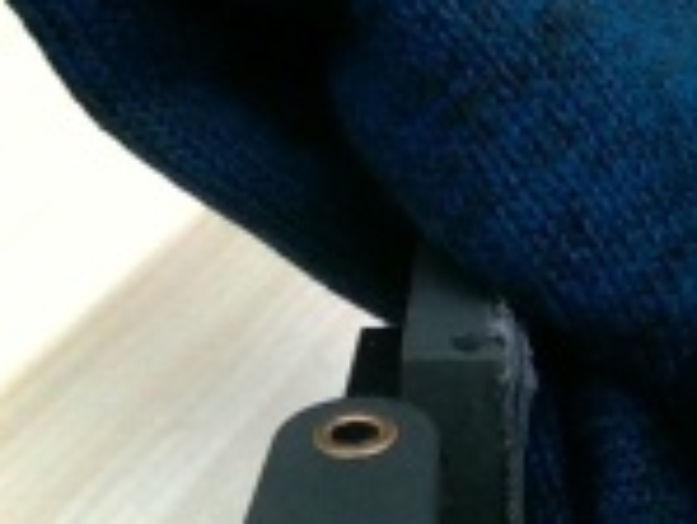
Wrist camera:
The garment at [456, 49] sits 8.4cm from the camera.
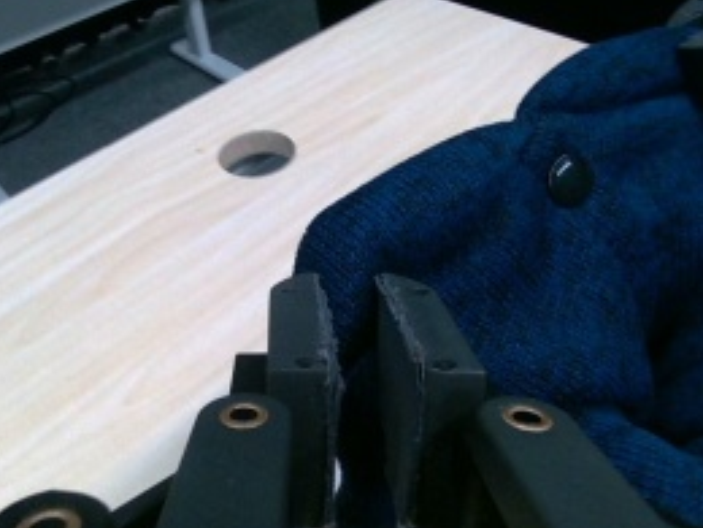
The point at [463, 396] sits 7.3cm from the camera.
